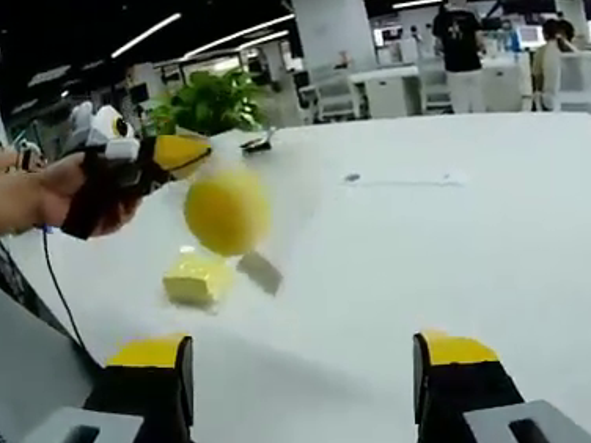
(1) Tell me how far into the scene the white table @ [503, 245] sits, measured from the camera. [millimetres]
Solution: Close to 378 millimetres.
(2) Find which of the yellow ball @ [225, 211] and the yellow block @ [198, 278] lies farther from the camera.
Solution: The yellow block is the farther one.
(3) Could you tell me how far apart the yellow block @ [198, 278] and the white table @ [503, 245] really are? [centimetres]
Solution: It's about 40.7 centimetres.
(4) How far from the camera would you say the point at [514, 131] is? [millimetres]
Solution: That's 750 millimetres.
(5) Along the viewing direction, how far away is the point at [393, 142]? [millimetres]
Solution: 892 millimetres.
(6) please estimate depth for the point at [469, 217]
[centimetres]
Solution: Depth: 46.3 centimetres.
